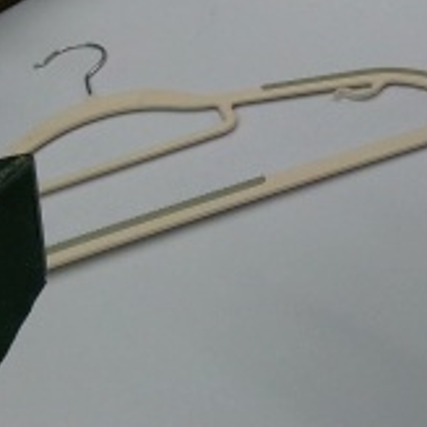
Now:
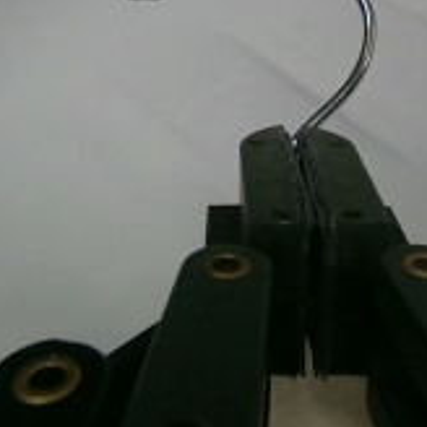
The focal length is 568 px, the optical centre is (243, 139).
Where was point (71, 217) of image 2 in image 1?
out of view
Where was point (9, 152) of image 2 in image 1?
out of view
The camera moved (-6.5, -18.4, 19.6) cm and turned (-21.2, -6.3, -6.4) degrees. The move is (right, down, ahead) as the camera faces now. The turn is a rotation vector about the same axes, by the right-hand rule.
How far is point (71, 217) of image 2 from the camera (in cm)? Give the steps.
Same point in image 1: out of view, so can't triangulate
Estimated depth ~ 15.2 cm
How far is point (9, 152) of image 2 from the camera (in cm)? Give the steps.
Same point in image 1: out of view, so can't triangulate
Estimated depth ~ 16.5 cm
